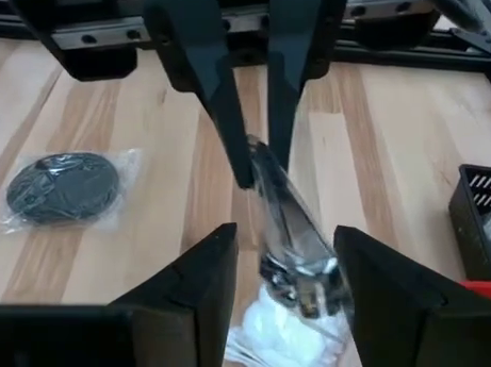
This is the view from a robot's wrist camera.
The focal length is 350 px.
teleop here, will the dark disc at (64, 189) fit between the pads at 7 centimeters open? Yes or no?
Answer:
No.
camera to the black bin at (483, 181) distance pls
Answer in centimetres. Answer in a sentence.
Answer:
From the lens, the black bin at (483, 181) is about 32.5 centimeters away.
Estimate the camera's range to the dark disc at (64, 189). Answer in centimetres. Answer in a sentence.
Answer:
The range from the camera to the dark disc at (64, 189) is 31.1 centimeters.
